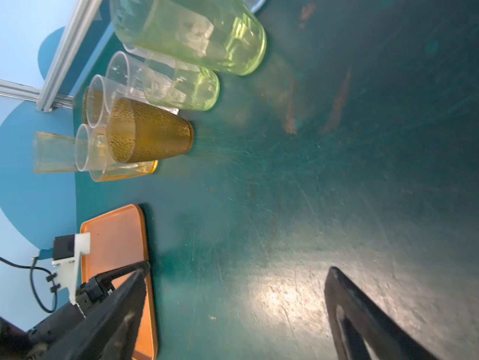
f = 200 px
To keep clear of the tall amber tumbler, which way should the gripper head, left or right, from the camera's view? -> right
Which way does the orange tray near (119, 248) travel if it's shoved inward, toward the photo's middle, left or right? -> right
Turned upside down by a half turn, would the image show the tall amber tumbler in its left half? -> no
